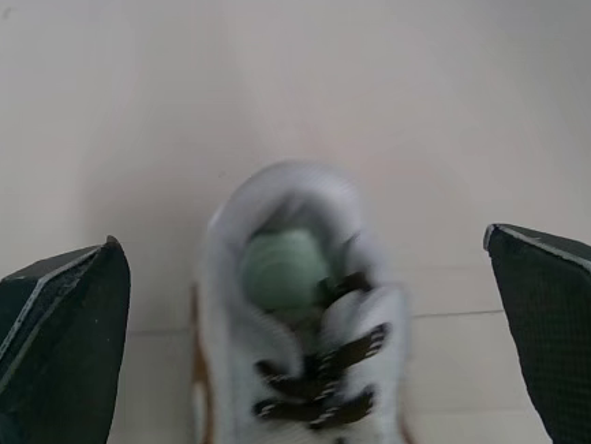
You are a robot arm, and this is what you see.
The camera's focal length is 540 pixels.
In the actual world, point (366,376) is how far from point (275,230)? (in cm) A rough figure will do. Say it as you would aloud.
Five centimetres
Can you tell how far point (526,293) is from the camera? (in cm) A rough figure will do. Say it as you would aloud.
Nine centimetres
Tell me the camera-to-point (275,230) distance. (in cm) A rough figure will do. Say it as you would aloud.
Sixteen centimetres
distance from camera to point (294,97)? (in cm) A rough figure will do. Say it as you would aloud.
Twenty-six centimetres
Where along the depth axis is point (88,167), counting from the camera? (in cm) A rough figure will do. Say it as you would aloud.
Twenty-two centimetres
